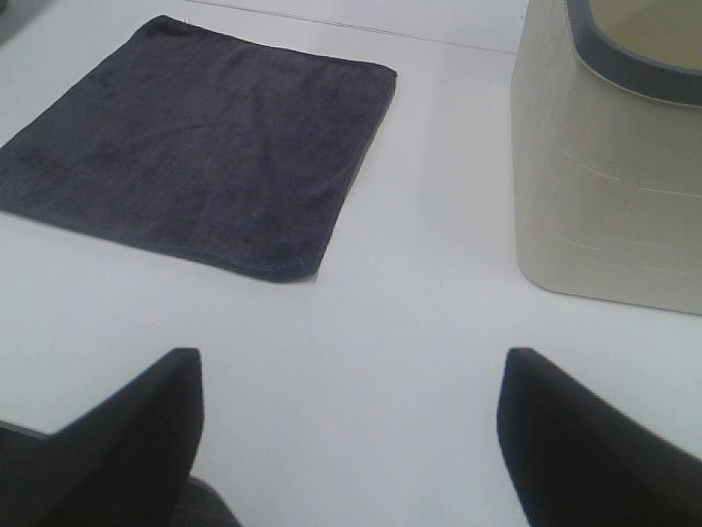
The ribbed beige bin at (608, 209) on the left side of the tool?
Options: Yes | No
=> No
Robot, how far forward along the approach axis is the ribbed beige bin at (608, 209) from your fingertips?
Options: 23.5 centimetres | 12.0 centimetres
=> 23.5 centimetres
